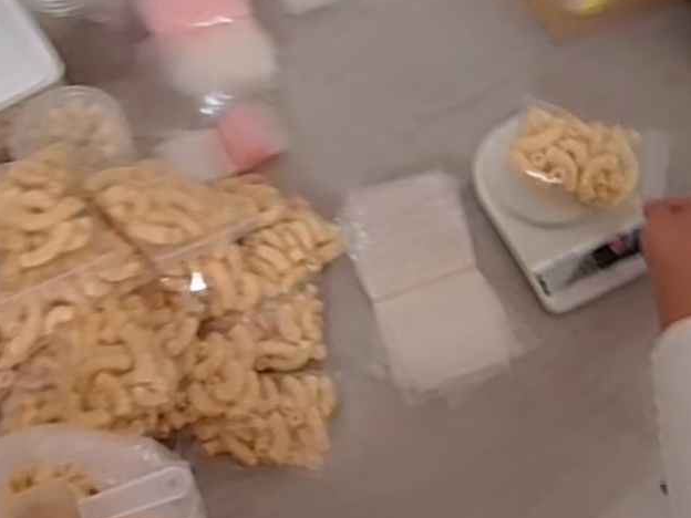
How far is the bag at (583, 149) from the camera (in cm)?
74.0
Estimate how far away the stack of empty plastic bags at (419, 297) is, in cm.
72.9
